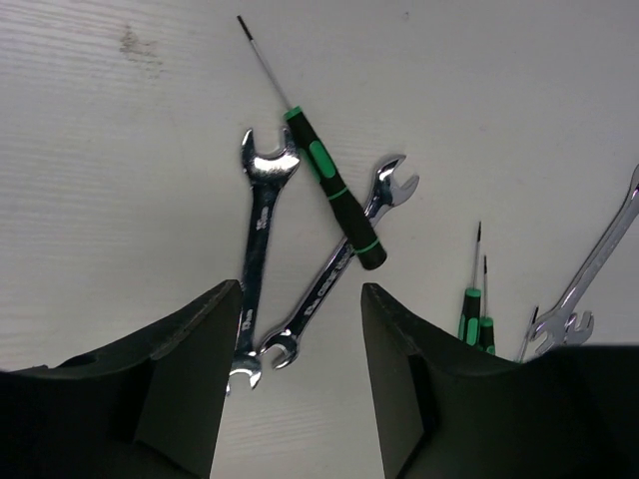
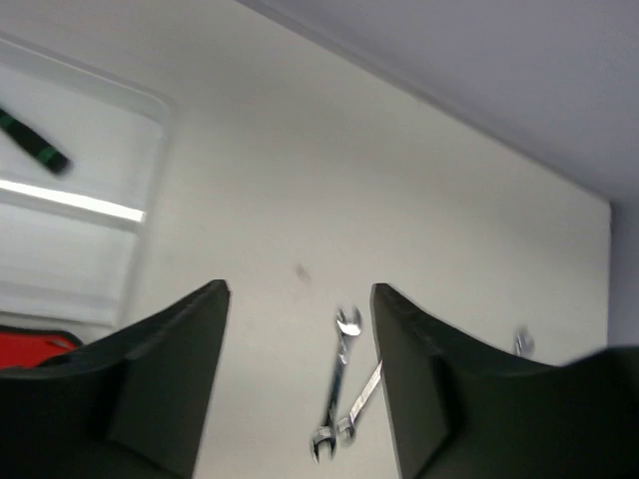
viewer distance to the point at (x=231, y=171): 381 millimeters
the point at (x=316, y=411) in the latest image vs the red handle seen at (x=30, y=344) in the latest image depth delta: 129 millimeters
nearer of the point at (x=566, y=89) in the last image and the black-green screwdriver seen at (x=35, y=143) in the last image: The black-green screwdriver seen at (x=35, y=143) in the last image
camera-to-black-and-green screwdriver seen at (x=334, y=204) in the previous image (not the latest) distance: 211 millimeters
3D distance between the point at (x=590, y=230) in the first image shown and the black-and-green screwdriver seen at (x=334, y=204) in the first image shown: 223 millimeters
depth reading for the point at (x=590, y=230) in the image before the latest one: 301 millimeters
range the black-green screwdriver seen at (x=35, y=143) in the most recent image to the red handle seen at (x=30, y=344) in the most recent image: 152 millimeters
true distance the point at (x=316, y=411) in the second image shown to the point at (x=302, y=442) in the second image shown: 33 millimeters
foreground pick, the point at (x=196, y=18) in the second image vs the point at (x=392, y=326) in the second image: The point at (x=392, y=326) in the second image
